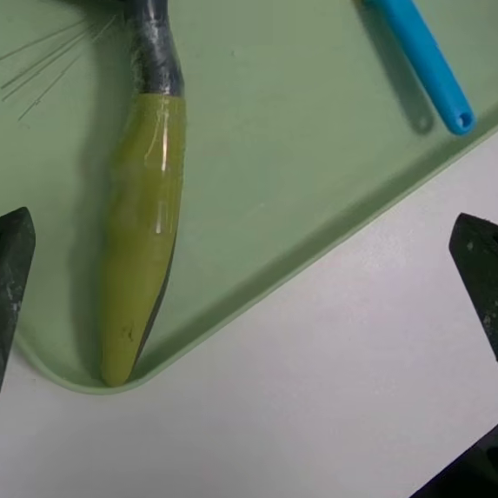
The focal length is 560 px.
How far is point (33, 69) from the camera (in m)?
0.225
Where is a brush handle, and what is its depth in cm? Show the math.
Position in the image: (146, 167)
Edge pixels: (129, 375), (154, 94)
Span in the image = √((154 − 129)² + (375 − 94)²) = 282 px
Actual span ≈ 10.8 cm
Depth = focal length × actual span / span in the image = 560 × 10.8 / 282 = 21.4 cm
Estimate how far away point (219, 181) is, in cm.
24.7
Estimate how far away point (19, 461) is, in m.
0.238
